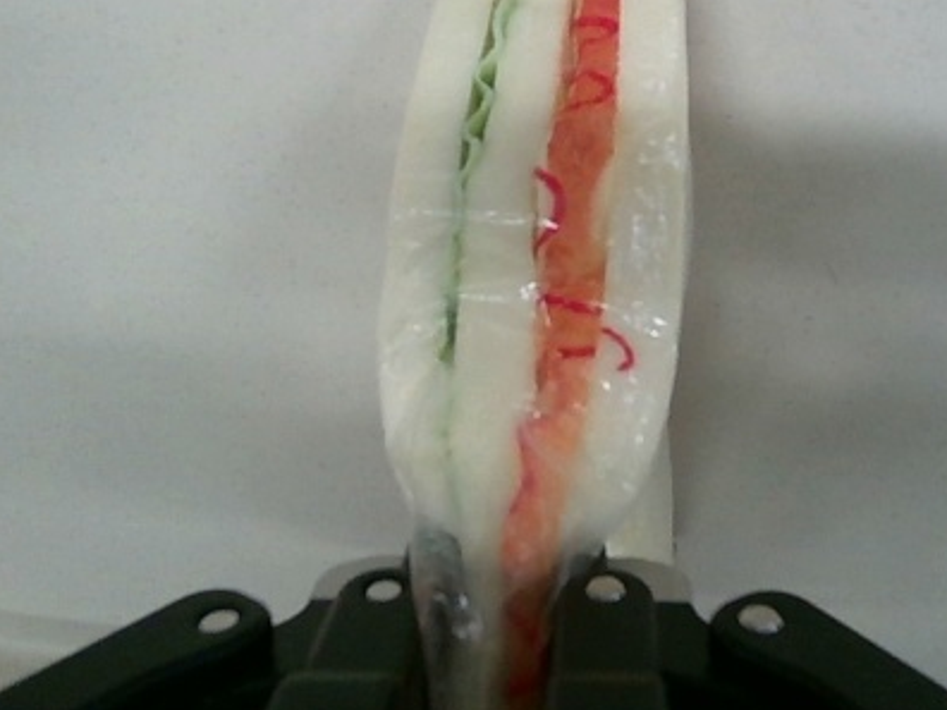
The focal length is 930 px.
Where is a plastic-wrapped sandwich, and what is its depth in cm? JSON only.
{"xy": [529, 316], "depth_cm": 13.6}
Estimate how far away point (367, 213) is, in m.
0.211
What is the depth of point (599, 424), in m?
0.131
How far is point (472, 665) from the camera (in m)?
0.122
